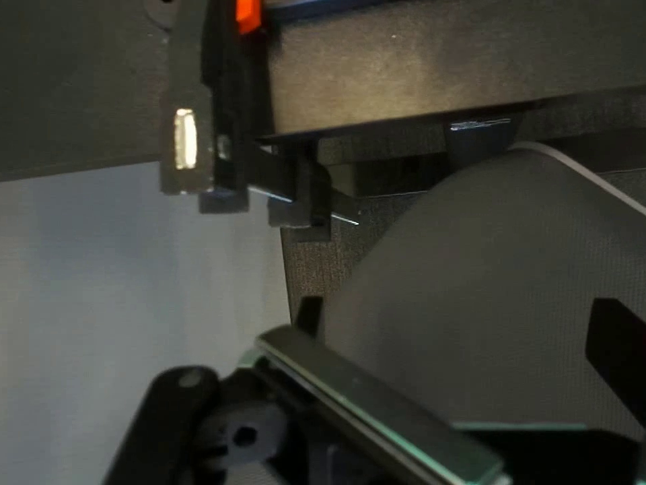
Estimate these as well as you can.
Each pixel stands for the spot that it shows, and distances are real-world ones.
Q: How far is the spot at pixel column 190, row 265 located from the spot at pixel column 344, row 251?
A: 44.0cm
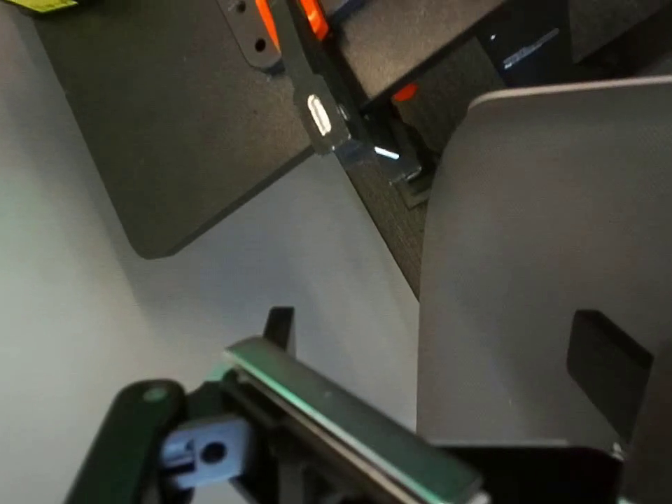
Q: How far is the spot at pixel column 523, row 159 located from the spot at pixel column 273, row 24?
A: 15.1cm
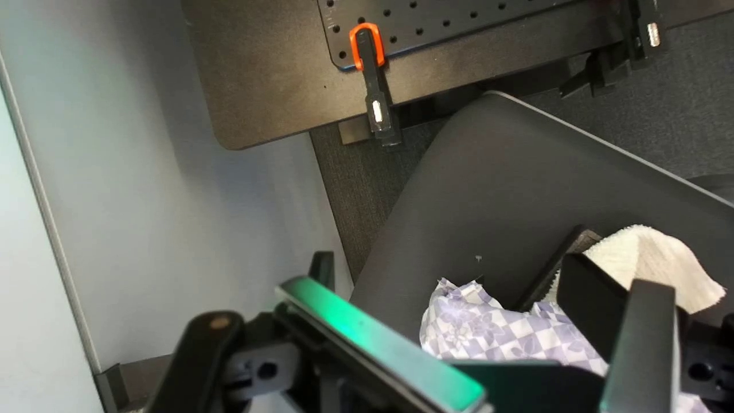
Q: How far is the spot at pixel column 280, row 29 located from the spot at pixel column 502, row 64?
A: 22.7cm
